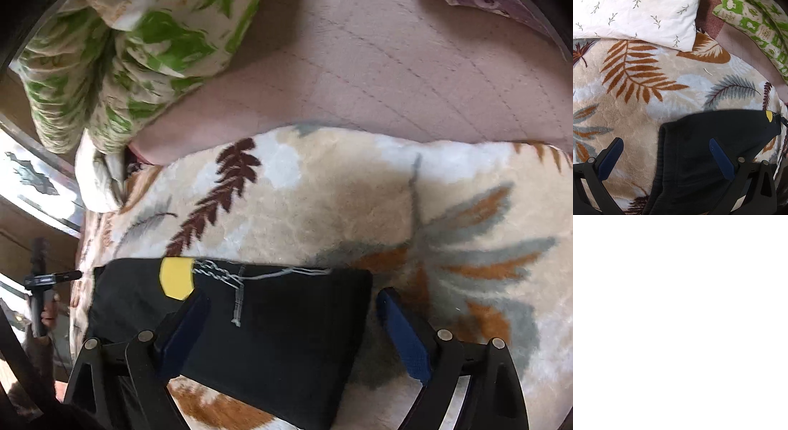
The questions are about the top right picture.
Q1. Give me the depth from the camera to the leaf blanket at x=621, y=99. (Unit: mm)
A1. about 141 mm

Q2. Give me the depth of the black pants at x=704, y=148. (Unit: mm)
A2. about 156 mm

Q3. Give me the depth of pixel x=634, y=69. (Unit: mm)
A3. about 153 mm

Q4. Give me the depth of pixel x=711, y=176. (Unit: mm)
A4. about 148 mm

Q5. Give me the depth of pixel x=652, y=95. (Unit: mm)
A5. about 159 mm

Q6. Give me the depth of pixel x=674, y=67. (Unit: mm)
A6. about 180 mm

